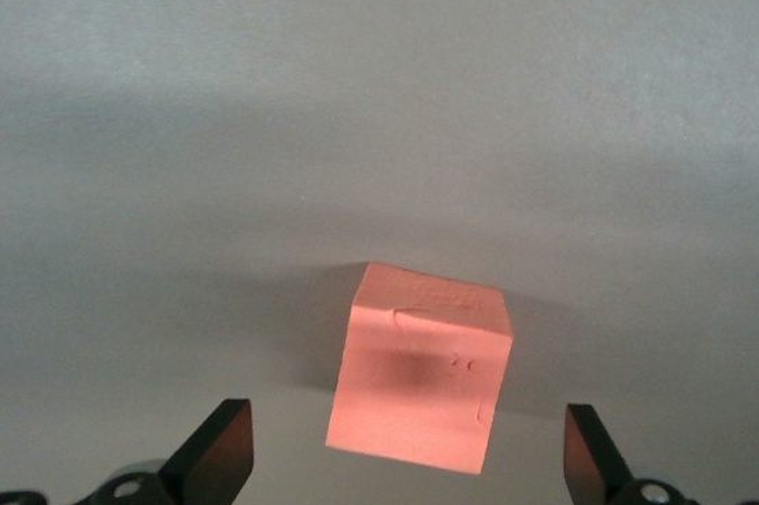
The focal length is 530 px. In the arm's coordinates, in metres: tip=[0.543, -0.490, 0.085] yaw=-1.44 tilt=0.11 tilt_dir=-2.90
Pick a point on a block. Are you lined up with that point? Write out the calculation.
Block: at (428, 346)
Spot straight below the gripper: (413, 379)
Gap right in the picture ≈ 0.006 m
Gap up in the picture ≈ 0.013 m
Picture right, in the arm's axes = (cos(yaw), sin(yaw)) = (cos(-1.44), sin(-1.44)) = (0.130, -0.991)
Picture up, in the arm's axes = (-sin(yaw), cos(yaw)) = (0.991, 0.130)
Move = gap right · picture right + gap up · picture up = 0.006 · (0.130, -0.991) + 0.013 · (0.991, 0.130) = (0.014, -0.004) m
Target = tip + move = (0.543, -0.490) + (0.014, -0.004) = (0.557, -0.494) m
Distance to move = √(0.014² + (-0.004)²) = 0.015 m
Lined up (within 0.02 m)? 0.015 < 0.02, so yes
